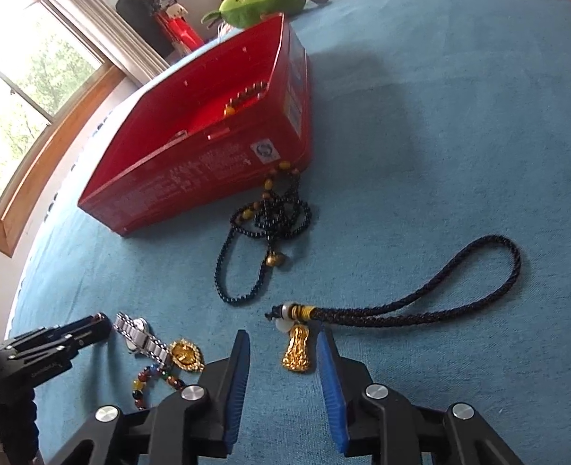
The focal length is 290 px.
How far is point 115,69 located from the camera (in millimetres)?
1575

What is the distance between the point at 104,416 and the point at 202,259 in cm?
16.3

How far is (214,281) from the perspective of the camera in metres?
0.199

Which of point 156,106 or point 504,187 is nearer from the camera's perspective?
point 504,187

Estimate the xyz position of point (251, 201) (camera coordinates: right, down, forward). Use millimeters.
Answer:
(-26, -24, 221)

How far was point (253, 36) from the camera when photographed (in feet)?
1.005

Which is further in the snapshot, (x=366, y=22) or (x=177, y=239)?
(x=366, y=22)

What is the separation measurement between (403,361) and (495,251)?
0.246ft

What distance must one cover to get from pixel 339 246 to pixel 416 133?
102 mm

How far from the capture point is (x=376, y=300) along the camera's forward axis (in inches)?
5.57

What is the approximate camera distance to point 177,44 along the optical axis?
6.235 ft

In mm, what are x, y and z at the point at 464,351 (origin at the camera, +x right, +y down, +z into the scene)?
(84, 53, 109)

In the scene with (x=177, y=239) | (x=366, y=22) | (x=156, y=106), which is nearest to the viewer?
(x=177, y=239)

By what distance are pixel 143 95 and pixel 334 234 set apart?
379 millimetres

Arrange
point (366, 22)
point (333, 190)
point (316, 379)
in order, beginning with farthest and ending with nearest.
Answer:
point (366, 22), point (333, 190), point (316, 379)

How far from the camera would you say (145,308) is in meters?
0.221

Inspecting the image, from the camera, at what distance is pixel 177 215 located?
0.261 m

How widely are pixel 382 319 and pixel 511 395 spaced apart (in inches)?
3.07

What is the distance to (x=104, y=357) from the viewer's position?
219mm

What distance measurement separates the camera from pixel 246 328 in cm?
16.8

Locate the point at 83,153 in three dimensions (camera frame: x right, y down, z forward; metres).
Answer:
(-0.615, -0.262, 0.713)

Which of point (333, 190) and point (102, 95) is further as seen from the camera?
point (102, 95)

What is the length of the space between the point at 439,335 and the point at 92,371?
299mm
